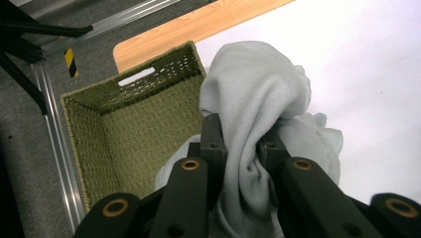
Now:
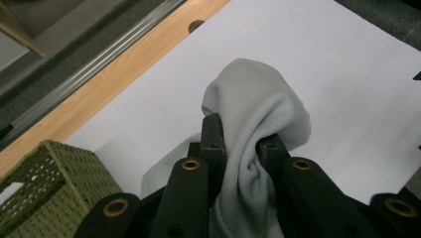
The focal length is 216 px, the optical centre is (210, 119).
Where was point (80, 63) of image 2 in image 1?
out of view
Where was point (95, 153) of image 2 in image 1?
[203, 69]
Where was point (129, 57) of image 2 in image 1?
out of view
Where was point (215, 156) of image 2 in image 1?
on the gripper
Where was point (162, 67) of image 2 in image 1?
[282, 14]
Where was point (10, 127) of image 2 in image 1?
[90, 28]
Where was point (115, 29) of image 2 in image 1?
out of view
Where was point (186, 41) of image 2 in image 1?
out of view
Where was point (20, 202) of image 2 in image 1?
[143, 86]
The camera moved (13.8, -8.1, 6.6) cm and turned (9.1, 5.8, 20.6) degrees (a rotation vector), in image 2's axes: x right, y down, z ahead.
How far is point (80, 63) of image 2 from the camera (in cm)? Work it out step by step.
Match in image 1: out of view, so can't triangulate
Depth by eye ~ 124.3 cm
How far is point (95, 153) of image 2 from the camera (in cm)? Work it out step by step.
Match in image 1: (203, 69)
Lens distortion: small
Corrected for the turn = (203, 69) rotated by (-9.1, -5.8, -20.6) degrees = (171, 113)
Disparity in x = 171 - 95 = 76 px
Pixels from centre = 171 - 210 = -39 px
Depth = (focal length * move right - pixels from centre * move ahead) / disparity = (216 * 13.8 - (-39) * 6.6) / 76 = (2980.8 - (-257.4)) / 76 = 3238.2 / 76 = 42.6 cm
